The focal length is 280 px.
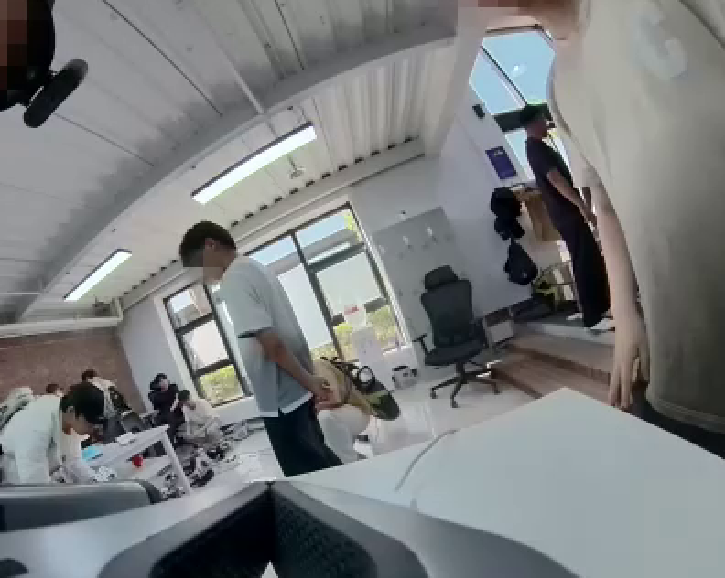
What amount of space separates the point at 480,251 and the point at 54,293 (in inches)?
221.20

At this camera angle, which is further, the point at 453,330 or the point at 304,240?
the point at 304,240

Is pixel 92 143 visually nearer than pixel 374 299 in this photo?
Yes

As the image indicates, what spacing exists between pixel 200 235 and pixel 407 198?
3.149m

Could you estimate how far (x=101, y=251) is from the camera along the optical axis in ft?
7.705

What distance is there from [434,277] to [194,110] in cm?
258.7

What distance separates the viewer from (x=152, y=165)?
1.887 meters

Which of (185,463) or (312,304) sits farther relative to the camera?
(312,304)

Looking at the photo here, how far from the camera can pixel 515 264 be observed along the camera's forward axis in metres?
3.396

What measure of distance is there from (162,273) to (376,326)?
337.6cm

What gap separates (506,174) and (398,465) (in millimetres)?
4153

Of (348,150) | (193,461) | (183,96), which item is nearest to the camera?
(183,96)

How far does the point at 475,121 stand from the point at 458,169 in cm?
80.4

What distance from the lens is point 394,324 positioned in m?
3.961

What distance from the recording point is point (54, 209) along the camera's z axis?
1.421 meters

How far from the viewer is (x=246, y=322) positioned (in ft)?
3.112

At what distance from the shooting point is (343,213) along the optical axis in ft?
13.491

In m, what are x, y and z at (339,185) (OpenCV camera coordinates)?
(-0.260, -1.391, 3.756)

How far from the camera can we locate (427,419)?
224.2cm

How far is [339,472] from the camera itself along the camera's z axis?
478 millimetres

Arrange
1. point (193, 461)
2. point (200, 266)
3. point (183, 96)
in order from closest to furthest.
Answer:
point (200, 266), point (183, 96), point (193, 461)

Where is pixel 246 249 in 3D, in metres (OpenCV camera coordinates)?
(-1.709, -0.647, 3.968)

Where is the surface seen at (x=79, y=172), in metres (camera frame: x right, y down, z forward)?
(-2.027, -1.051, 1.390)
